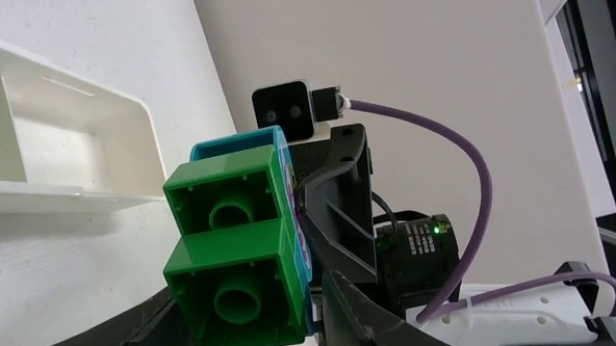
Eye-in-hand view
The white tray located at (46, 140) would end up on which side, right or left, if the picture were turned through 180°? Return JSON.
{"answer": "right"}
Is the white tray located at (46, 140) neither right of the centre nor in the exact middle of the photo? Return JSON.
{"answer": "yes"}
